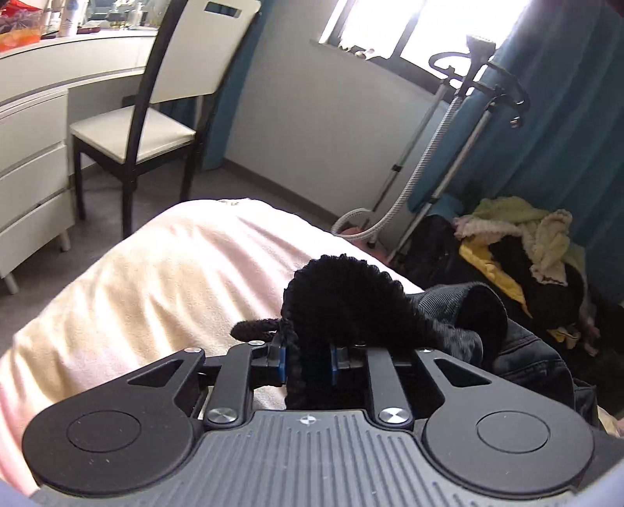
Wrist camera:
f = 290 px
Query: How far away does pixel [467, 232] sit from the point where this was shot (cm)?
Result: About 93.7 centimeters
Query: Is pixel [354, 150] or is pixel [199, 134] the farther one from the camera?
Result: Pixel [354, 150]
Query: What is the true 3D distance from pixel [467, 232] to pixel [139, 404] (cm)?
Result: About 108.5 centimeters
Query: Measure pixel [171, 218] to pixel [354, 150], straight line. (Unit: cm)
Result: About 118.6 centimeters
Query: whats closer to the camera pixel [109, 192] or pixel [139, 404]
Result: Pixel [139, 404]
Query: Looking at this photo, is pixel [366, 59] or pixel [171, 218] farther from where the picture was taken?
Result: Pixel [366, 59]
